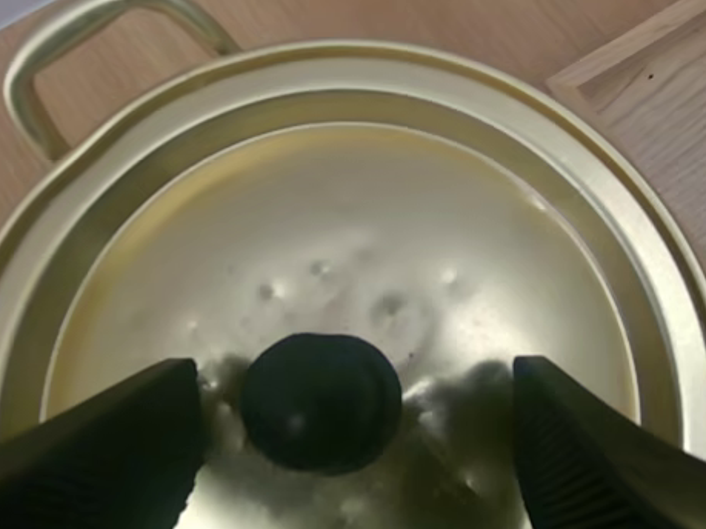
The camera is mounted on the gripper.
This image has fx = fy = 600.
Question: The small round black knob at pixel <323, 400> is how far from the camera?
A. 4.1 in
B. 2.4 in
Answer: A.

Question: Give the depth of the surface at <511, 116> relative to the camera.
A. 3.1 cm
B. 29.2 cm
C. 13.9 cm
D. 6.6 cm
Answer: C.

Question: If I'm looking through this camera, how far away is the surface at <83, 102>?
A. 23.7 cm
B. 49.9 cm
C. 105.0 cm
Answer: A.

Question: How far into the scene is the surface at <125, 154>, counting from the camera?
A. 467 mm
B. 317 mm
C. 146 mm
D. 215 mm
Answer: C.

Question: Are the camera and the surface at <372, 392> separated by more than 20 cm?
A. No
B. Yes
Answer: A.

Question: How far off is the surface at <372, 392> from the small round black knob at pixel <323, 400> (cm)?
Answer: 0.9 cm

